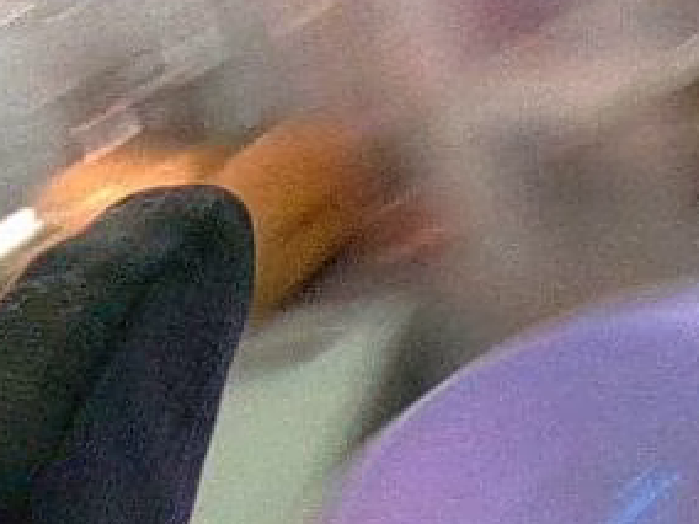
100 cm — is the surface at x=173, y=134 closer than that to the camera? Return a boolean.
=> true
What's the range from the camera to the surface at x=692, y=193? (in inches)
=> about 15.4 in
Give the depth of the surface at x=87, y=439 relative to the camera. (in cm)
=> about 6.7 cm
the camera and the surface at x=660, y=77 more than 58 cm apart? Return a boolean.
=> false
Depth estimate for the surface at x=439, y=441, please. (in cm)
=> about 22.6 cm
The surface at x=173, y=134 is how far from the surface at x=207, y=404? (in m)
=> about 0.534 m
